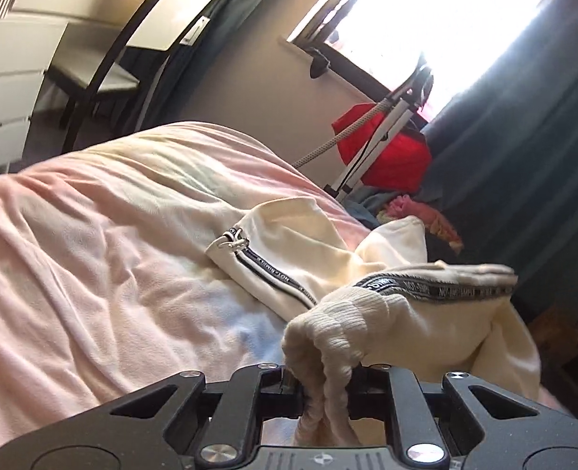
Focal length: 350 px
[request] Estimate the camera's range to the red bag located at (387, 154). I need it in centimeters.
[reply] 131
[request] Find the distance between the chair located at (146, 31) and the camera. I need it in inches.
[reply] 39
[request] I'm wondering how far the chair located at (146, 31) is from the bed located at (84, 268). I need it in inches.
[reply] 43
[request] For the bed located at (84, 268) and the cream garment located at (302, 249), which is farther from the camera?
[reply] cream garment
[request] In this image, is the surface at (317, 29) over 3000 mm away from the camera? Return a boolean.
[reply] False
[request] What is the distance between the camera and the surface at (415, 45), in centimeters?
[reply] 153
